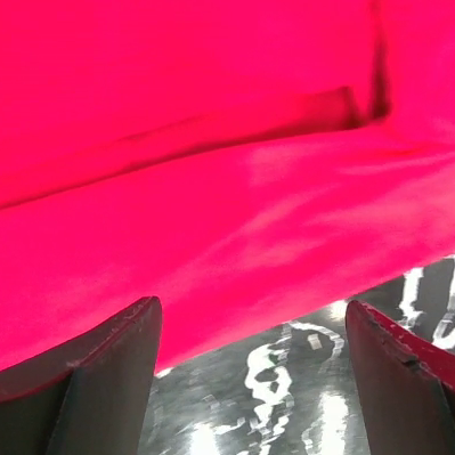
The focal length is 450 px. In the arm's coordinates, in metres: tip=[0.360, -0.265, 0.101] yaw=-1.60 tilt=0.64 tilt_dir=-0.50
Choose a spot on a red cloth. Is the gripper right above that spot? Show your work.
Red cloth: at (35, 72)
Going straight down, the gripper lands at: (203, 243)
Error right in the image ≈ -0.067 m
Error up in the image ≈ 0.078 m
Image right, in the arm's axes = (cos(yaw), sin(yaw)) = (cos(-1.60), sin(-1.60)) = (-0.029, -1.000)
Image up, in the arm's axes = (-sin(yaw), cos(yaw)) = (1.000, -0.029)
Move = error right × image right + error up × image up = -0.067 × (-0.029, -1.000) + 0.078 × (1.000, -0.029) = (0.080, 0.065) m
Goal = tip + move = (0.360, -0.265) + (0.080, 0.065) = (0.440, -0.200) m
Length of the move = √(0.080² + 0.065²) = 0.103 m
Lined up (within 0.02 m)? 0.103 ≥ 0.02, so no
